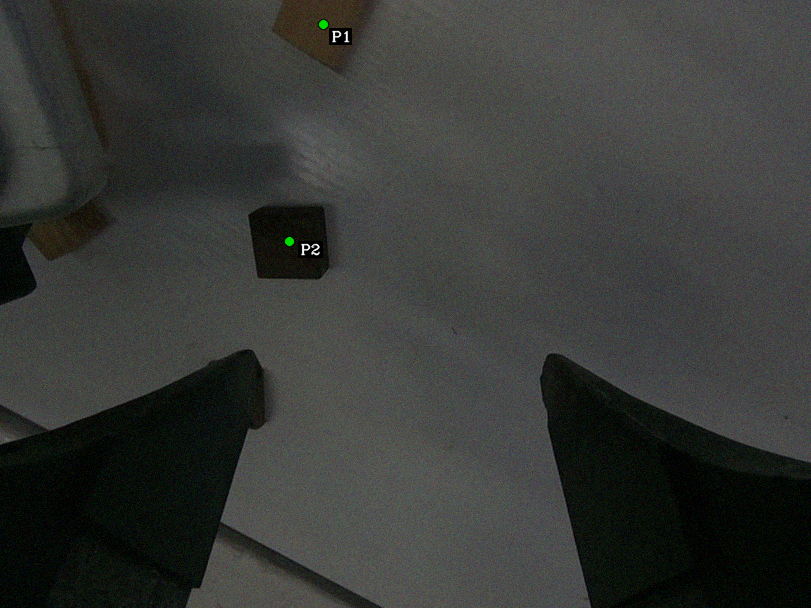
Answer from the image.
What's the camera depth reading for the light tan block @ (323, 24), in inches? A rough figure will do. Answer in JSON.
{"answer_in": 7}
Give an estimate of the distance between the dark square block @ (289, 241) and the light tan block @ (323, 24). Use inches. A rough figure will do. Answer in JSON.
{"answer_in": 3}
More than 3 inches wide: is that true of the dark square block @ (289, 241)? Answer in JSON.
{"answer": false}
